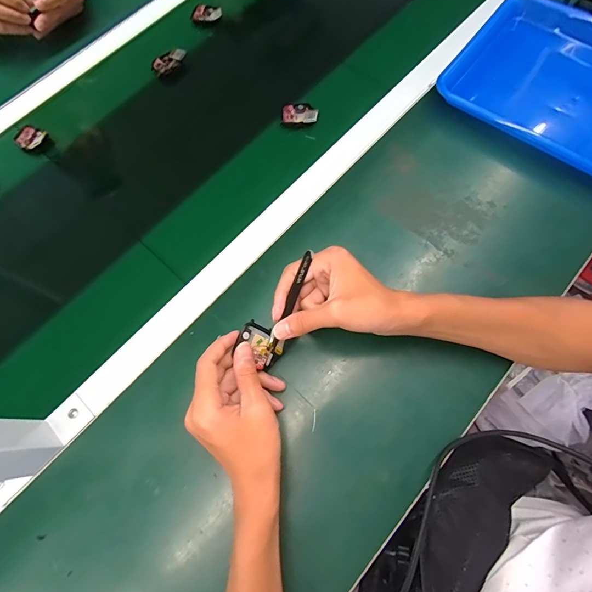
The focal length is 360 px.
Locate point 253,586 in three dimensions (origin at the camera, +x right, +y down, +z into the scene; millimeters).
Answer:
(-34, 230, 278)

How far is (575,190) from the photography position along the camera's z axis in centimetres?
46.6

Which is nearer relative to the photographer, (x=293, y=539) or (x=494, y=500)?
(x=293, y=539)

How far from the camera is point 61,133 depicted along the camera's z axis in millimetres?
999

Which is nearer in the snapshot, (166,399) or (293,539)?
(293,539)

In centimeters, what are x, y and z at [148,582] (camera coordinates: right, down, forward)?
(-13.8, 27.0, 33.0)

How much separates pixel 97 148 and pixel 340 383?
1095mm

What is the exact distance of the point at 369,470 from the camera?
1.176 feet

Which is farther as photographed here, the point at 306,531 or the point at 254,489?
the point at 306,531

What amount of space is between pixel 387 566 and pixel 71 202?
1.193 meters

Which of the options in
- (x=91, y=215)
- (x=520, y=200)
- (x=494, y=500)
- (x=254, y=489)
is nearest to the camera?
(x=254, y=489)

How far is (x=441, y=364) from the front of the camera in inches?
15.15

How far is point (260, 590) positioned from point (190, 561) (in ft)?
0.298

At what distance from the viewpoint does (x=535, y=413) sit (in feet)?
2.723

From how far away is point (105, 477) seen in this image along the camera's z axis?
36.4cm

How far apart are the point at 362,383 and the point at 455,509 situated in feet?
0.567

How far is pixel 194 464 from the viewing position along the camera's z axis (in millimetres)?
363

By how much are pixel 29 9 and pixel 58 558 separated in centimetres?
73.3

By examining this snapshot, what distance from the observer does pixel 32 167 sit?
518 mm

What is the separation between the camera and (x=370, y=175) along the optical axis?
0.476 metres

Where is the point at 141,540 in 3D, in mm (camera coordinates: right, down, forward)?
(-151, 238, 342)

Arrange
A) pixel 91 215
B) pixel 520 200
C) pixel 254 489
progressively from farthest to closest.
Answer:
pixel 91 215
pixel 520 200
pixel 254 489

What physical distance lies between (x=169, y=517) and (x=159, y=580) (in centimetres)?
5.2
